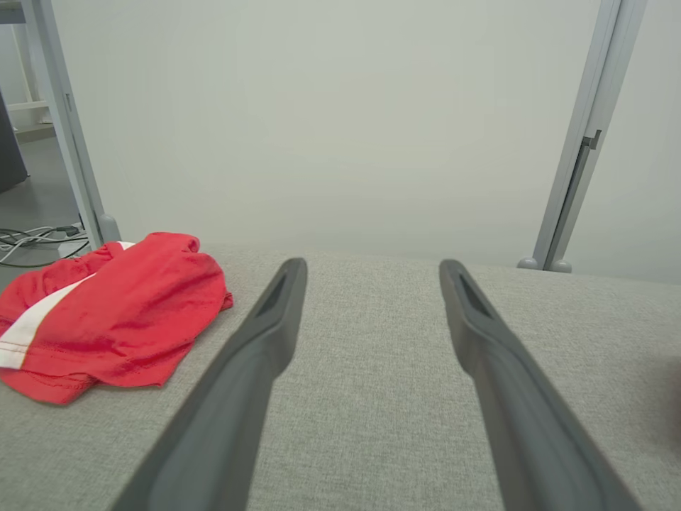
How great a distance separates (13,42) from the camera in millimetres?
2492

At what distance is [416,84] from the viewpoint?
57.9cm

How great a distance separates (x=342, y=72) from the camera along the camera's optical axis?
59.8cm

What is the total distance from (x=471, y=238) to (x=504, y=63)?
320 mm

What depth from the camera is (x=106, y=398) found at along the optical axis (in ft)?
0.824

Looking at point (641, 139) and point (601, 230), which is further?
point (601, 230)

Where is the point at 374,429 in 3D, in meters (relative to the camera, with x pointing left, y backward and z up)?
(-0.021, -0.217, -0.108)

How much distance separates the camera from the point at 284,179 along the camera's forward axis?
2.360 ft

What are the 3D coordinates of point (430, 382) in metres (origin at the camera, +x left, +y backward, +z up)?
(-0.065, -0.245, -0.092)

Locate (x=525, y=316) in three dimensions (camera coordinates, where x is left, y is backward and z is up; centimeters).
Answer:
(-17.4, -31.0, -5.8)

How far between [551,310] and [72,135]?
3.430 ft

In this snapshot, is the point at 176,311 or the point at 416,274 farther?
the point at 416,274

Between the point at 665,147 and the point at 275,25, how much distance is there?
0.711m

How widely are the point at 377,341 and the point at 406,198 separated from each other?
442 millimetres

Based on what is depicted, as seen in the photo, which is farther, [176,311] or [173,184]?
[173,184]

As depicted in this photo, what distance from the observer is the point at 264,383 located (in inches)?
2.93

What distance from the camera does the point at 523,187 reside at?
2.009 feet

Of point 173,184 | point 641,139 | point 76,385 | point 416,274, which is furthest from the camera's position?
point 173,184

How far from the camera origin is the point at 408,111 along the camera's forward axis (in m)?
0.601

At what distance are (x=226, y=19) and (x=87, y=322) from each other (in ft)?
1.841

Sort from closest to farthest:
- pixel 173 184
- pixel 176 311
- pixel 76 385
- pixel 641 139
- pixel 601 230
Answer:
pixel 76 385, pixel 176 311, pixel 641 139, pixel 601 230, pixel 173 184

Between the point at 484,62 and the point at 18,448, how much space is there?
2.261ft

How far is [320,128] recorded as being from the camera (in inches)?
25.66
